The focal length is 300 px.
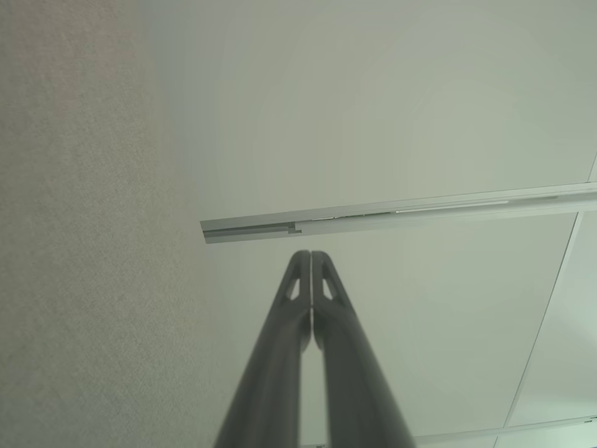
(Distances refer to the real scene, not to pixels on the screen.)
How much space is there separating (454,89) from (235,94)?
369mm

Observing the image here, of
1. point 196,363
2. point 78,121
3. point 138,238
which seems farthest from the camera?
point 196,363

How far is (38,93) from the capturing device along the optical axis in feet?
0.59

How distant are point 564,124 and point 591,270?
0.39m

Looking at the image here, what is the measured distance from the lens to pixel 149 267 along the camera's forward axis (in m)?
0.27

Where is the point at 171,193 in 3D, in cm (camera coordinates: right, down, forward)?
(-13.4, -3.3, 33.4)

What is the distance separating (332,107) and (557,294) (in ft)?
2.28

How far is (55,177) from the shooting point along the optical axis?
0.18 meters

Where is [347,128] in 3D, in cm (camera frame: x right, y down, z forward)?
(8.9, -16.9, 54.5)

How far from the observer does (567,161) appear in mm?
533

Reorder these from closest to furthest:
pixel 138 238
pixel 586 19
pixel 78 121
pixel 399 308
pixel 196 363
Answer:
1. pixel 78 121
2. pixel 138 238
3. pixel 196 363
4. pixel 586 19
5. pixel 399 308

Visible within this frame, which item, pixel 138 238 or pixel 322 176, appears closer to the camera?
pixel 138 238

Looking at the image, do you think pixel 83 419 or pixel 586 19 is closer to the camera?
pixel 83 419

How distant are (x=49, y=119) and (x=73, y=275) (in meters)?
0.09

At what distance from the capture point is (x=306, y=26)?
0.49 metres

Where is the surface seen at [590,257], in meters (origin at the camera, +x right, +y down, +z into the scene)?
(0.673, 0.077, 0.642)

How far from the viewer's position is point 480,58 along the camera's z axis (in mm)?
479

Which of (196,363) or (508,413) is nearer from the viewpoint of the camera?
(196,363)

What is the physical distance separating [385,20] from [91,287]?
52.6cm

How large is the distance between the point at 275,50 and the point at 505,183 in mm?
474

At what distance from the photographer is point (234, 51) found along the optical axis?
19.96 inches

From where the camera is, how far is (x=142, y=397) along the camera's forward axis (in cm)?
23.0

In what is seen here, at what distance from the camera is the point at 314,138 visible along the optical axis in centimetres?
54.4
